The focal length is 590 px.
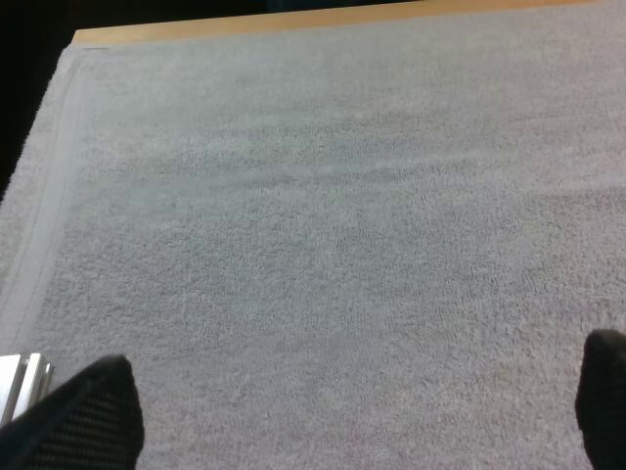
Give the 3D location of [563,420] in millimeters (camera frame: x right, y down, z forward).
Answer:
(130, 95, 328)

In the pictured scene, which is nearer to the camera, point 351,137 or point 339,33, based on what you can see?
point 351,137

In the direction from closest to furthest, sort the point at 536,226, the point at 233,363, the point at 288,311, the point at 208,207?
the point at 233,363
the point at 288,311
the point at 536,226
the point at 208,207

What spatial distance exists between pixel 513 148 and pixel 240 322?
0.886 feet

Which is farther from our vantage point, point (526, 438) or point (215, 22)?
point (215, 22)

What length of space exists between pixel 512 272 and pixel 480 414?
10.9 centimetres

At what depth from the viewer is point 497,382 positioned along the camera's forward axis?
0.346 m

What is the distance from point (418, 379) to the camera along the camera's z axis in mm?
350

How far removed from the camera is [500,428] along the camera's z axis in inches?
12.87

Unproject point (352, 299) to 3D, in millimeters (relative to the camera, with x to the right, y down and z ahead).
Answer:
(18, 35, 393)

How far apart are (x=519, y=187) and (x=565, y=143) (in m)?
0.072

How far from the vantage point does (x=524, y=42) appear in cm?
61.2

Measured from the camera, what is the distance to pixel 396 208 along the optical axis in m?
0.452

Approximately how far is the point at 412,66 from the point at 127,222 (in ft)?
1.041

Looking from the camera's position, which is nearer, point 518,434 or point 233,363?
point 518,434

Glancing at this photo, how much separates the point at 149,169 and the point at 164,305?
151 mm

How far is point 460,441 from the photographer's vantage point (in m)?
0.323

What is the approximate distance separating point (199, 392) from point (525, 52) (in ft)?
1.518

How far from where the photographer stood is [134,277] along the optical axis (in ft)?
1.371

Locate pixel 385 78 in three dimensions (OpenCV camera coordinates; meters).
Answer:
(0.058, -0.162, 0.580)

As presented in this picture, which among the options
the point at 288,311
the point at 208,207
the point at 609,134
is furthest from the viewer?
the point at 609,134

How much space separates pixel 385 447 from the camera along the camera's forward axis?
32.3cm

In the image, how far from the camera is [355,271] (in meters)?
0.410
